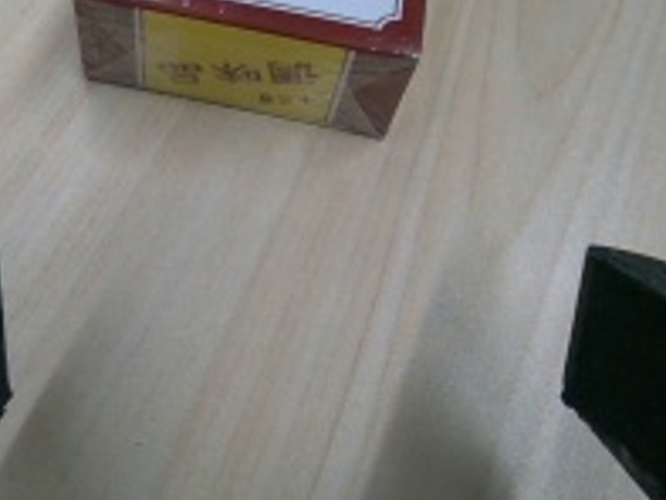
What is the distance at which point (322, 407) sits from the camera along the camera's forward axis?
117mm

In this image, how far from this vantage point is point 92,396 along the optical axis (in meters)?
0.11

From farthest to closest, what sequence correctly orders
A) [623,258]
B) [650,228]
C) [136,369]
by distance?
[650,228], [136,369], [623,258]

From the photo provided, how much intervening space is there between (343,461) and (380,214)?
45 mm

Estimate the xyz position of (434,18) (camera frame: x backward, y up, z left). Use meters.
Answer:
(-0.160, 0.049, -0.021)

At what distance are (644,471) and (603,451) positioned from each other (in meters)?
0.04

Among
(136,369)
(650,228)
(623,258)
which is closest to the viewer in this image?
(623,258)

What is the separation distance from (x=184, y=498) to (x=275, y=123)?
0.07 metres

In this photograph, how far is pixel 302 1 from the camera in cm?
12.3

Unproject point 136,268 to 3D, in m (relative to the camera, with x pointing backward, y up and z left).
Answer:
(-0.121, -0.003, 0.033)

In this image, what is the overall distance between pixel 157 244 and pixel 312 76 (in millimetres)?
40

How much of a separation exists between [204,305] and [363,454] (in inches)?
1.36

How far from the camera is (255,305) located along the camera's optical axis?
0.12 metres

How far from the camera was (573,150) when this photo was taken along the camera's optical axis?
5.93 inches

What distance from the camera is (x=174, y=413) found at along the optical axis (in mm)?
112

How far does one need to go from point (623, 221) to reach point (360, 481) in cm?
7.1

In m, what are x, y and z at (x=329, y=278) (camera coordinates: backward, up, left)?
(-0.128, -0.005, 0.001)

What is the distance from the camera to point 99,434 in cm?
10.8

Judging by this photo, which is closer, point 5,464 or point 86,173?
point 5,464

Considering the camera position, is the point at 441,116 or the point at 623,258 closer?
the point at 623,258

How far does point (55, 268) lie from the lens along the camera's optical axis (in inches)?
4.65

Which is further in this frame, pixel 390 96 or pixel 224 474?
pixel 390 96

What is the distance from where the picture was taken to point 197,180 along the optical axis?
131mm
